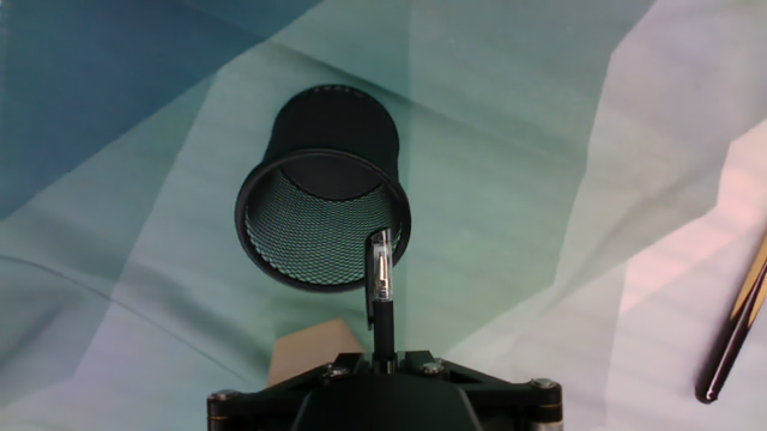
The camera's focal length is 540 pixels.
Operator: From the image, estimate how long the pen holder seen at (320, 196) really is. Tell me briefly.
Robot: 122 mm or so.
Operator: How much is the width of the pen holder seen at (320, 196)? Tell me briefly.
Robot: I'd estimate 83 mm.
